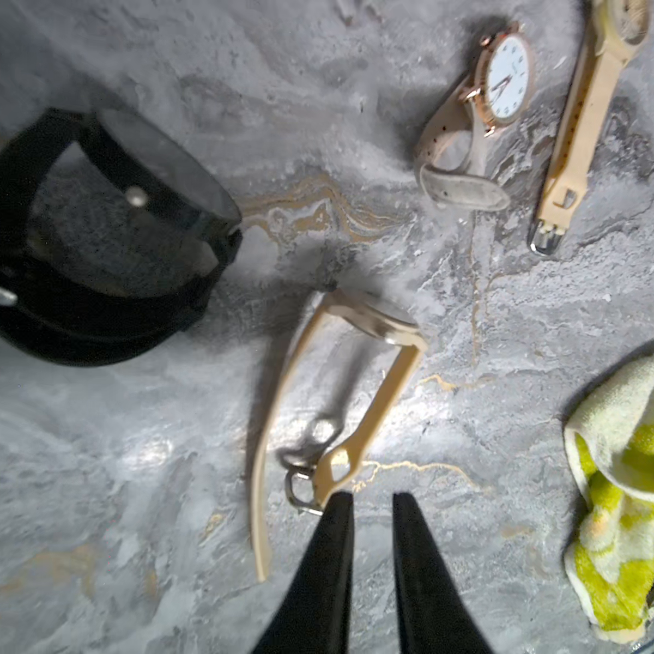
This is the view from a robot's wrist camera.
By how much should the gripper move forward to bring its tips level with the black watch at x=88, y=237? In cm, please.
4.5 cm.
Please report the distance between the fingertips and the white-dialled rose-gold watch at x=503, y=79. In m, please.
0.151 m.
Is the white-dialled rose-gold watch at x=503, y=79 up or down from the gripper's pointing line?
Up.
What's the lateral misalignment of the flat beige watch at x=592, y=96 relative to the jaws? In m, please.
Right by 0.095 m.
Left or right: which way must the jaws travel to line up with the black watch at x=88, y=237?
Left.
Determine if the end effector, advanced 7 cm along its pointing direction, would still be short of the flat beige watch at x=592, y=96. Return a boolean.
True
